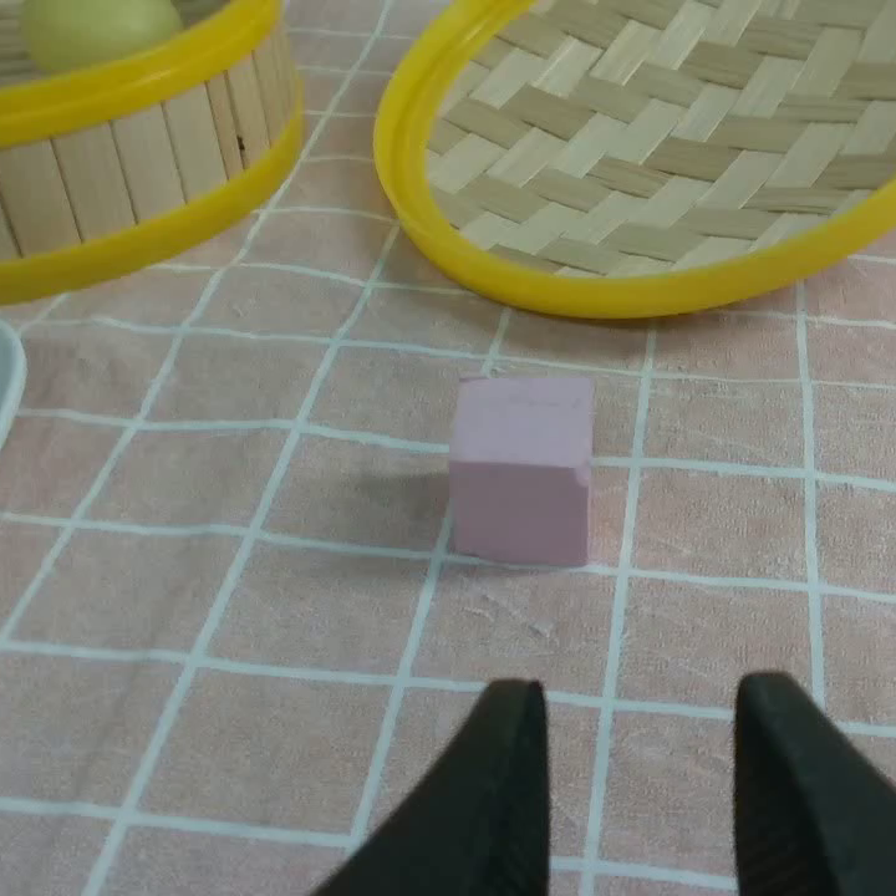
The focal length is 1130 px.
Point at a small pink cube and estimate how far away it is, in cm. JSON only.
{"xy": [522, 424], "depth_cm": 27.4}
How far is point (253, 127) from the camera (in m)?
0.402
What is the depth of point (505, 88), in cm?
43.9
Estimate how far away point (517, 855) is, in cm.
9.0
